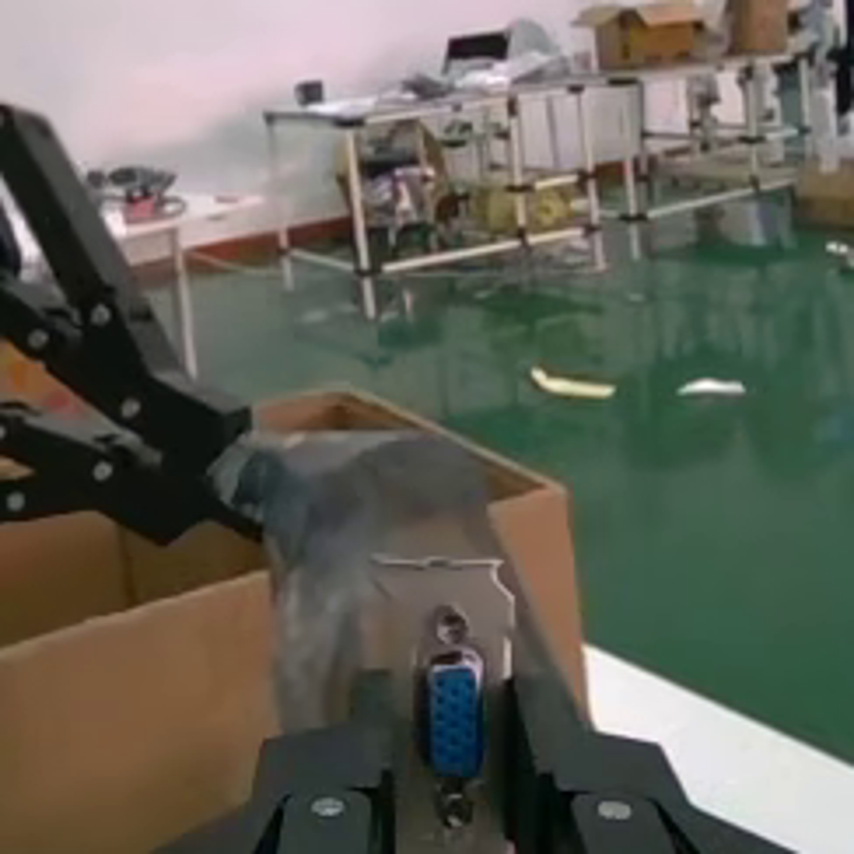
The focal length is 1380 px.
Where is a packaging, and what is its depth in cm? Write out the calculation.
Pixel: (666, 33)
Edges: (597, 38), (706, 30)
Size in pixels = √((706 − 597)² + (38 − 30)²) = 109 px
Real size ≈ 40.4 cm
Depth = focal length × real size ÷ size in pixels = 1380 × 40.4 ÷ 109 = 511.5 cm
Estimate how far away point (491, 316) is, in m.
4.45
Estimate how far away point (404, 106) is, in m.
4.47
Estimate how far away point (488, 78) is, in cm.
450.2
